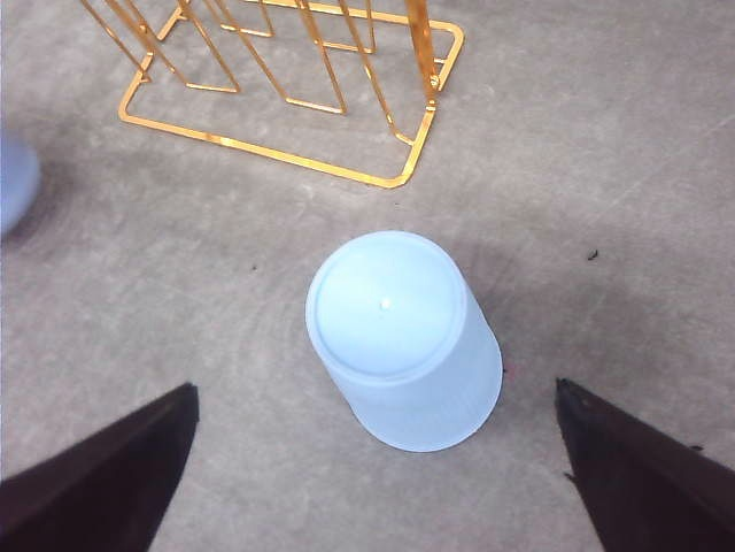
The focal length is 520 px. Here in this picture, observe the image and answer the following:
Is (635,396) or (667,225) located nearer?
(635,396)

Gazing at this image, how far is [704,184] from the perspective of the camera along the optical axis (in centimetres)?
28.3

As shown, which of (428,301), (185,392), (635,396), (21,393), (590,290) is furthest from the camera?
(21,393)

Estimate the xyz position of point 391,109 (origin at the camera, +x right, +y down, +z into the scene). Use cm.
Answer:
(0.9, -10.8, 34.1)

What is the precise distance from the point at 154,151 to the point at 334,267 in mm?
242

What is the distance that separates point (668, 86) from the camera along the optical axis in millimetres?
308

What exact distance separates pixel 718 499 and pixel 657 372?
0.653 feet

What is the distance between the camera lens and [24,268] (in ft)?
1.140

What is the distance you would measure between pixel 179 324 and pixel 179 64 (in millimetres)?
205

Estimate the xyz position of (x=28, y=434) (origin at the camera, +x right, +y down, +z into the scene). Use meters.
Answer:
(-0.203, 0.093, 0.302)

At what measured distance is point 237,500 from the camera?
26.8cm

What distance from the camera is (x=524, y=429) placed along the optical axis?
0.255 m

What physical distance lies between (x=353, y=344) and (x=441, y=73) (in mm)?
232

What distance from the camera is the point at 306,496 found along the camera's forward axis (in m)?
0.262

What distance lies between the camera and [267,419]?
0.921ft

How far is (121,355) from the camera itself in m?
0.310

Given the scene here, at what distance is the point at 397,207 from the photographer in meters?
0.313

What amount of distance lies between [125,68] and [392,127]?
224 mm

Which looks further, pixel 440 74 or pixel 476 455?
pixel 440 74

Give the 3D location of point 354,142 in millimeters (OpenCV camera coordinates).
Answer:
(-15, -86, 337)

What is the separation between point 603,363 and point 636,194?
0.098 metres

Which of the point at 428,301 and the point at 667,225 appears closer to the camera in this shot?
the point at 428,301

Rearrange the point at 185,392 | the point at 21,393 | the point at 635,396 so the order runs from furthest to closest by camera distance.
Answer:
the point at 21,393 → the point at 635,396 → the point at 185,392
